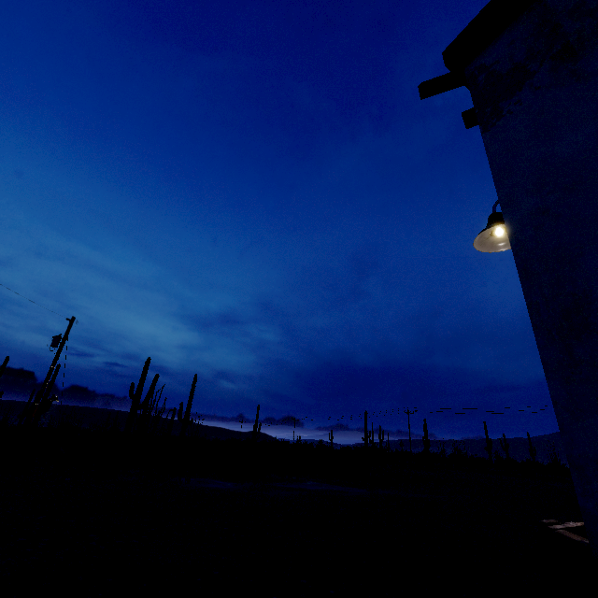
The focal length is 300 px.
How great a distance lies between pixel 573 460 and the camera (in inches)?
43.9

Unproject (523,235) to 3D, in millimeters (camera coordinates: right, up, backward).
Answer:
(1129, 317, -1502)

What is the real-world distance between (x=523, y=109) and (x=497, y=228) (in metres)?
1.40

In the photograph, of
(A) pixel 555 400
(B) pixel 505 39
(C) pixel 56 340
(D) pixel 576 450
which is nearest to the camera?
(D) pixel 576 450

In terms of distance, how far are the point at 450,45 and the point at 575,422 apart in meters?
2.67

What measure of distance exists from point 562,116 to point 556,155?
0.72 ft

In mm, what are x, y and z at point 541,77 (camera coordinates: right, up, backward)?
(1351, 1236, -1666)

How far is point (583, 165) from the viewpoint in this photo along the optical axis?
1364 mm

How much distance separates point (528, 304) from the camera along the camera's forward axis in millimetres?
1396

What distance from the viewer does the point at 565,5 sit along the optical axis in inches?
65.6

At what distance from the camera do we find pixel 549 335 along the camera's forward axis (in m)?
1.29

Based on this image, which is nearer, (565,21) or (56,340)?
(565,21)

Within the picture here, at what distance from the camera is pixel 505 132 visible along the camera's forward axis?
176cm

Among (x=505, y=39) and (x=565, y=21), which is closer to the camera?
(x=565, y=21)

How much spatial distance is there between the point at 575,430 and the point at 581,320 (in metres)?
0.43

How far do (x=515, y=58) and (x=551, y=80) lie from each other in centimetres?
40

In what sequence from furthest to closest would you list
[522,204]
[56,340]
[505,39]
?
[56,340] → [505,39] → [522,204]

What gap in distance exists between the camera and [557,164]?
1462 mm

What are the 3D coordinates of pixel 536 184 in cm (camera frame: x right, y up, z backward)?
(121, 58, -152)

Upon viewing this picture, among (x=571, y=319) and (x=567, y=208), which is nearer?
(x=571, y=319)

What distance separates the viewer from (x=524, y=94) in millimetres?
1724

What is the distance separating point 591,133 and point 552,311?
853 mm

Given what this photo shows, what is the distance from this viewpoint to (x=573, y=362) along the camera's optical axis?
3.93ft
